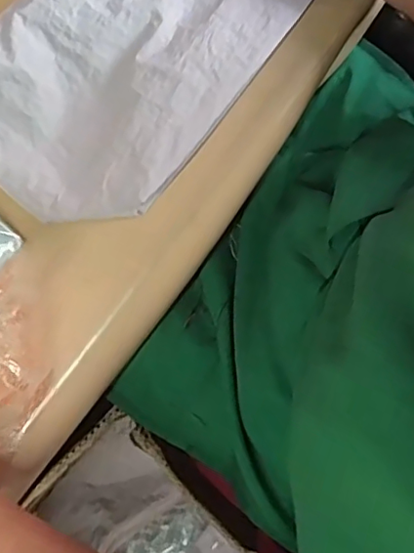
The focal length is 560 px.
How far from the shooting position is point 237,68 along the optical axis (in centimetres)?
40.1

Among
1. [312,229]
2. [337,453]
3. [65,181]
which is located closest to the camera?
[337,453]

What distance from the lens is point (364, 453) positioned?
25.2 centimetres

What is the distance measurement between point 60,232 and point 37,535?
0.203m

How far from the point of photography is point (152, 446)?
0.545 meters

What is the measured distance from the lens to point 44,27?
1.308ft

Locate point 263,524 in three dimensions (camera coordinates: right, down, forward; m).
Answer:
(0.042, 0.181, 0.453)

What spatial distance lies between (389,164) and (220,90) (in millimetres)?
146

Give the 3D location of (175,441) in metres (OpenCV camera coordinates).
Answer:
(-0.029, 0.141, 0.524)

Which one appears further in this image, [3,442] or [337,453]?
[3,442]

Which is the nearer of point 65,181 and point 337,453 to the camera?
point 337,453

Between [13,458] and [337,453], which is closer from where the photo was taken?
[337,453]

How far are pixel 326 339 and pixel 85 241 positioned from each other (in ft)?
0.692

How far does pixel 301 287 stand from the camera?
0.433m

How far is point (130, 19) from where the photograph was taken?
402 millimetres

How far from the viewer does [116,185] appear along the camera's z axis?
0.391 m

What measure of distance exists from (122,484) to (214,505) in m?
0.481

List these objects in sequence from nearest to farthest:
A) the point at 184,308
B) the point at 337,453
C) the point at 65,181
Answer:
the point at 337,453, the point at 65,181, the point at 184,308

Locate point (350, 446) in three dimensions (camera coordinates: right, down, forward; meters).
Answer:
(0.063, 0.073, 0.262)

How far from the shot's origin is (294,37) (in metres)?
0.441

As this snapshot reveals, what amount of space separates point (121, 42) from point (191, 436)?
1.101ft

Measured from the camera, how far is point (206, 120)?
1.281ft

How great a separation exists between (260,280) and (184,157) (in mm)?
133
